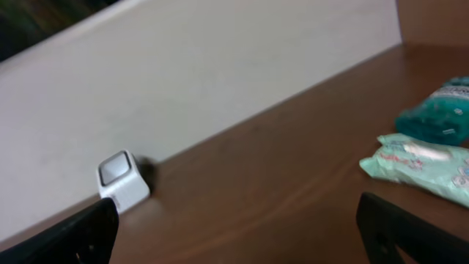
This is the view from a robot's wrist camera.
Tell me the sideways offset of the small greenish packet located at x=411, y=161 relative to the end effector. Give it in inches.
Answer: right 8.0 inches
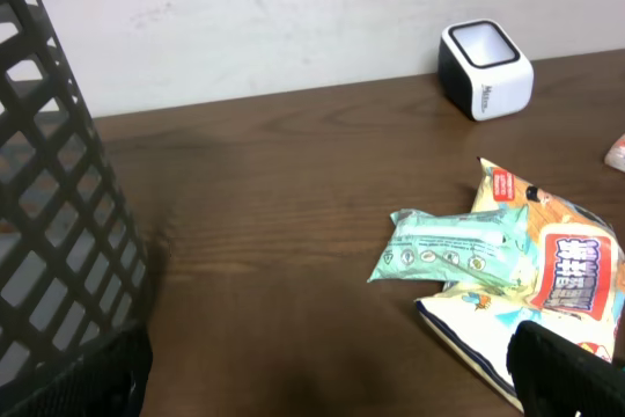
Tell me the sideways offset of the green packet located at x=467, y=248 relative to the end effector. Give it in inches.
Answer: right 4.2 inches
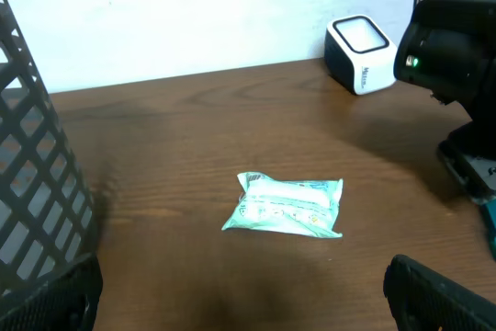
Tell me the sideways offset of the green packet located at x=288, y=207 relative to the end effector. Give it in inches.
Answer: right 2.0 inches
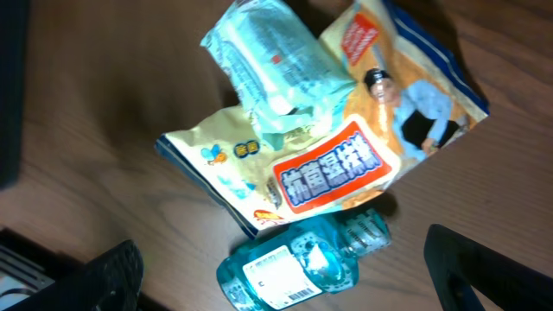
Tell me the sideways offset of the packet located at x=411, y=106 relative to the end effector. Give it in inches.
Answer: right 3.4 inches
